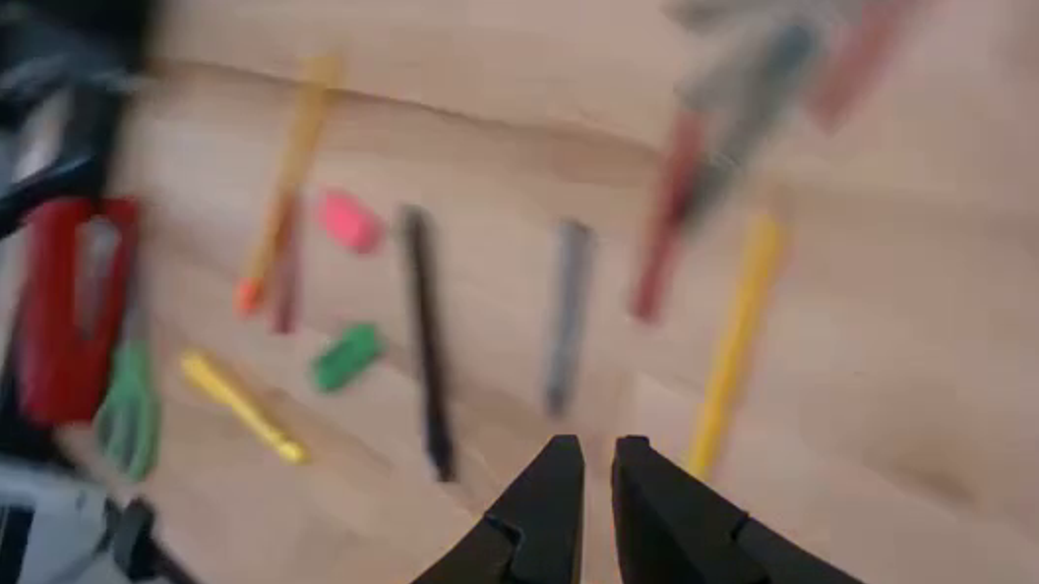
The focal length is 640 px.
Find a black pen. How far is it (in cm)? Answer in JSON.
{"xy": [439, 447], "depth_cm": 31.9}
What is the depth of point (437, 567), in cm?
6.3
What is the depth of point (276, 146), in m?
0.41
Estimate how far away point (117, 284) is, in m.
0.49
